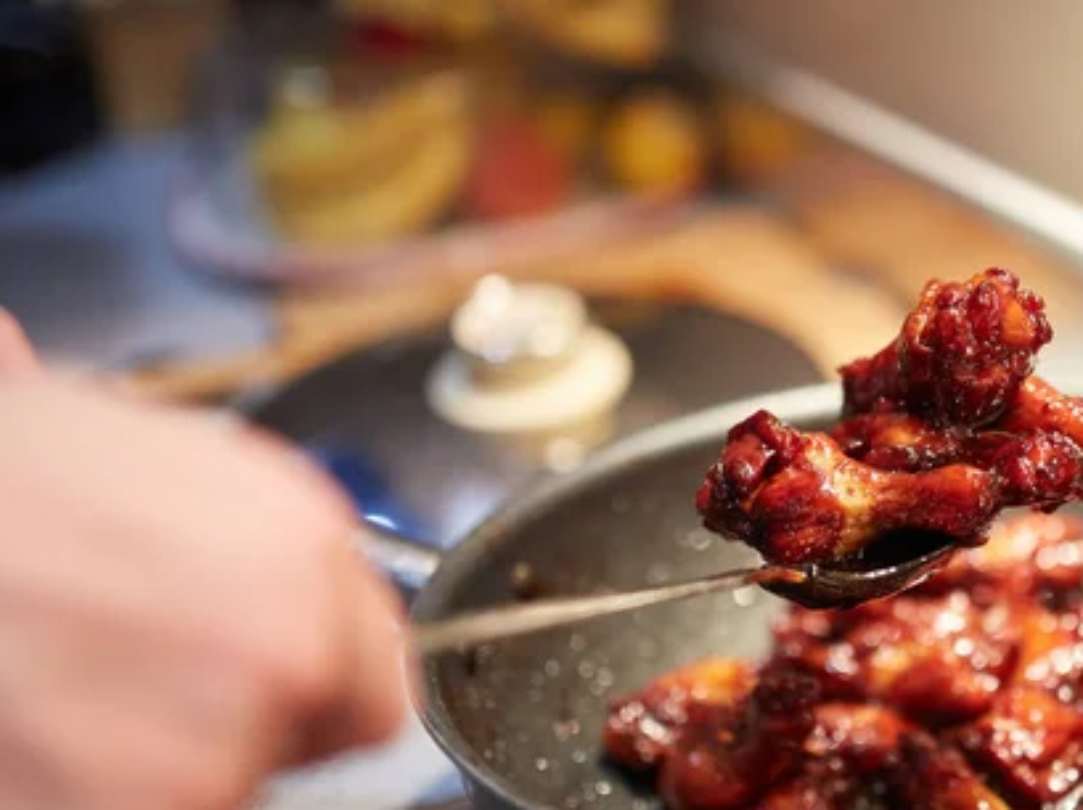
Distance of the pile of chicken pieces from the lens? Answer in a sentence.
The z-distance from the camera to the pile of chicken pieces is 73 cm.
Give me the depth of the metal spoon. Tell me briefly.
The metal spoon is at a depth of 68 cm.
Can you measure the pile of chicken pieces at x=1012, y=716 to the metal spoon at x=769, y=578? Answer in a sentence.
The real-world distance between the pile of chicken pieces at x=1012, y=716 and the metal spoon at x=769, y=578 is approximately 10 cm.
